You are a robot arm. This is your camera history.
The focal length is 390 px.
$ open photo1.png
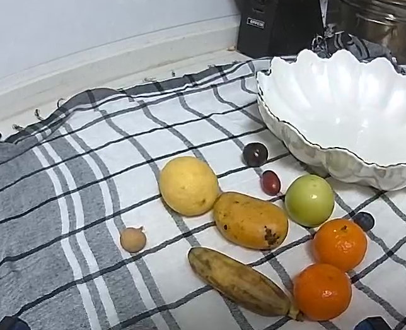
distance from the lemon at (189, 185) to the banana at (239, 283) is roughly 10 cm
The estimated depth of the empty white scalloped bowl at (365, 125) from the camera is 51 cm.
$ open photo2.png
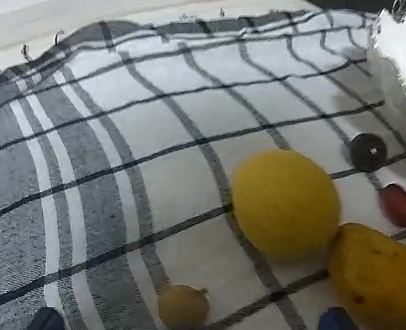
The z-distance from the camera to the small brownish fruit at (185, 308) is 17 cm.
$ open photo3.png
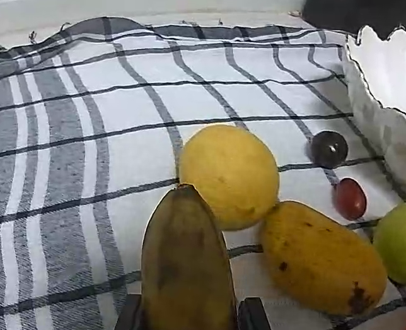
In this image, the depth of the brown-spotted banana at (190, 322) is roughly 10 cm.
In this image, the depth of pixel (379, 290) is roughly 17 cm.
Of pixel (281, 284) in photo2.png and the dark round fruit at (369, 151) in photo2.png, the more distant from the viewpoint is the dark round fruit at (369, 151) in photo2.png.
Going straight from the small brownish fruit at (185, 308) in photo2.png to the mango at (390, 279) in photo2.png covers 10 cm.
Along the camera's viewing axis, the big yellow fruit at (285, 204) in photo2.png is 18 cm out.
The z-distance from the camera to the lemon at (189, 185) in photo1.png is 35 cm.
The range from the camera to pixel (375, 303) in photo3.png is 17 cm.
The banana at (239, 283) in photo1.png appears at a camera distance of 29 cm.
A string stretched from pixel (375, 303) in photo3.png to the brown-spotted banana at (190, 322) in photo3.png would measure 12 cm.
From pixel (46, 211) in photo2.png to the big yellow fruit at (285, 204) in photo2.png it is 14 cm.
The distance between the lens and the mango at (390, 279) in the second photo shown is 16 cm.
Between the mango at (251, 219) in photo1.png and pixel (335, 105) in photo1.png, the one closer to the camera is the mango at (251, 219) in photo1.png.
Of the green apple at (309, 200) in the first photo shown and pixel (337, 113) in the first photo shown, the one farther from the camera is pixel (337, 113) in the first photo shown.
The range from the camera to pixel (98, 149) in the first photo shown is 47 cm.
